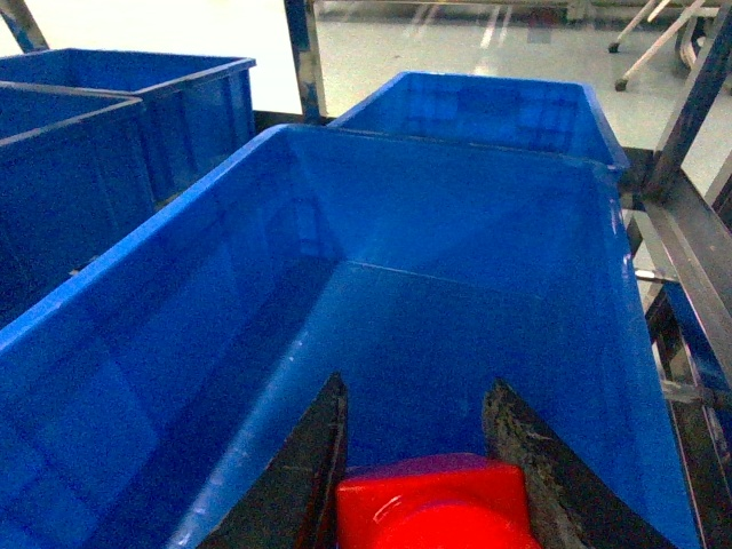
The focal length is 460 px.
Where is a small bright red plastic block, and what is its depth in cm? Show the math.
Position in the image: (453, 500)
Edges: (337, 501), (526, 501)
Apparent size = 526 - 337 = 189 px
True size ≈ 3.1 cm
Distance from the camera = focal length × true size / apparent size = 460 × 3.1 / 189 = 7.5 cm
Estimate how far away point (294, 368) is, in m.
0.434
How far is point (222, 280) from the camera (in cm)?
40.8
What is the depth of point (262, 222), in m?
0.461
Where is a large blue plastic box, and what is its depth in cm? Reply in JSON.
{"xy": [530, 114], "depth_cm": 80.6}
